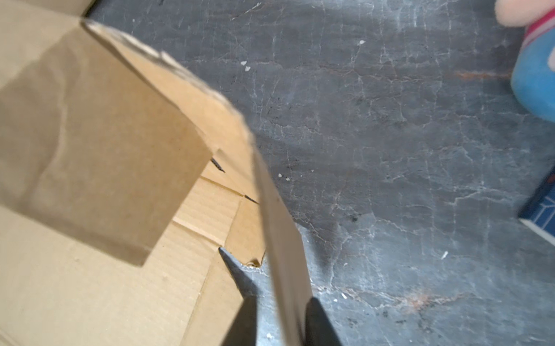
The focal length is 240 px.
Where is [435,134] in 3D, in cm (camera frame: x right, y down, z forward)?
(12.5, -2.8, 18.9)

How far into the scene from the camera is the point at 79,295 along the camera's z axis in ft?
0.734

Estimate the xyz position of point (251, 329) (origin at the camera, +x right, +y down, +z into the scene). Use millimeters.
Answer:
(-8, 47, 78)

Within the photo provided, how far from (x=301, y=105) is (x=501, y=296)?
0.646 feet

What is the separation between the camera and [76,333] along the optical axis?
21.8cm

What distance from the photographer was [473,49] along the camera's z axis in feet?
0.628

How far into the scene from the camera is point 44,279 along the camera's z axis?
23.3 cm

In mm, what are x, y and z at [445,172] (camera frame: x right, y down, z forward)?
(129, 0, 183)

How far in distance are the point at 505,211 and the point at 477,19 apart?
0.478 ft

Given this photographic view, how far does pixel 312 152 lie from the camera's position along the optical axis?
20.8 cm

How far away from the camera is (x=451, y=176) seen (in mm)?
182

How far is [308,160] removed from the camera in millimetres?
208

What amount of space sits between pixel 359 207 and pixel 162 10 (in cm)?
28.2

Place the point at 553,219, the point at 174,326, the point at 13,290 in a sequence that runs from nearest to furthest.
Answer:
the point at 553,219 → the point at 174,326 → the point at 13,290

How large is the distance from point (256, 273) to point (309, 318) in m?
0.131

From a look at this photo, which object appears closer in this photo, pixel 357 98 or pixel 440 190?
pixel 440 190

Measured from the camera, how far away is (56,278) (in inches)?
9.09

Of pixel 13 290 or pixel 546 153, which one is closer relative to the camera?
pixel 546 153

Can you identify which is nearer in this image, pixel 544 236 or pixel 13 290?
pixel 544 236

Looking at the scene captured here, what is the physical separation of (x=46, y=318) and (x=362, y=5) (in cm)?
39.2

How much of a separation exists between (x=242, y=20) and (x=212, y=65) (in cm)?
5.3

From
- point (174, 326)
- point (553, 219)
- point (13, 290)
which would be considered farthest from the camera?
point (13, 290)

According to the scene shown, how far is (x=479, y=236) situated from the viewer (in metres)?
0.173
